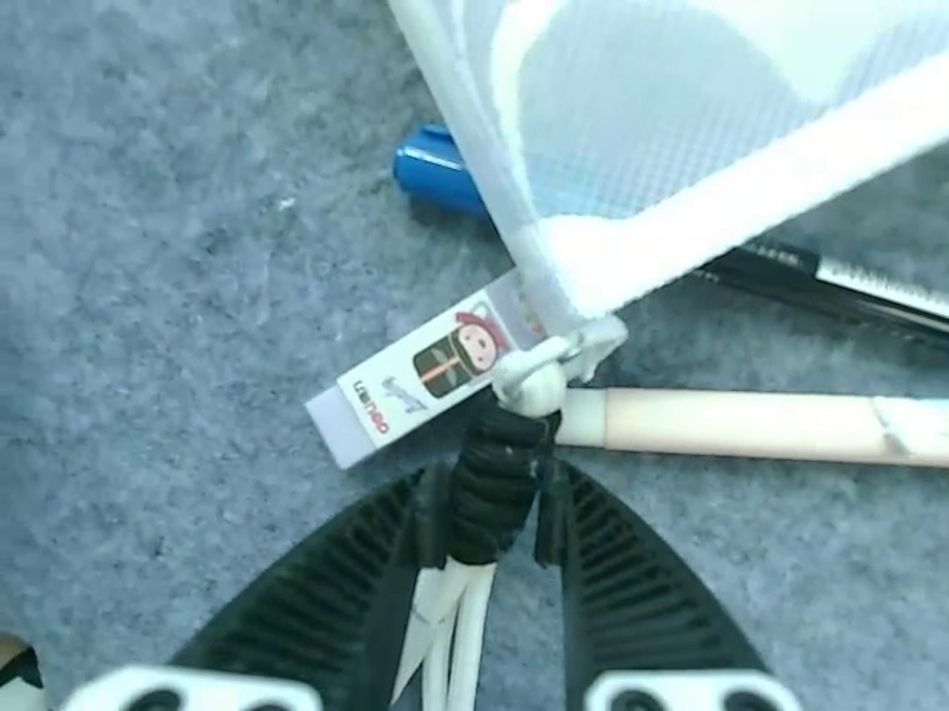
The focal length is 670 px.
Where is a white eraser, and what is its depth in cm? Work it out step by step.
Pixel: (421, 387)
Opposite edges: (323, 436), (526, 311)
Span in pixels = √((526 − 323)² + (436 − 311)²) = 238 px
Actual span ≈ 4.7 cm
Distance = focal length × actual span / span in pixels = 670 × 4.7 / 238 = 13.2 cm
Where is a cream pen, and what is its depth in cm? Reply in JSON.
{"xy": [742, 427], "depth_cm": 12.4}
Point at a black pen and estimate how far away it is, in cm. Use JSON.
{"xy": [832, 282], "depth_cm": 11.9}
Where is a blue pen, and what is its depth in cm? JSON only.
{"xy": [436, 165], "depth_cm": 12.7}
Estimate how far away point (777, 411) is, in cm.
12.3
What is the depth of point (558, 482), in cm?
11.7
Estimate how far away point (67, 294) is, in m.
0.154
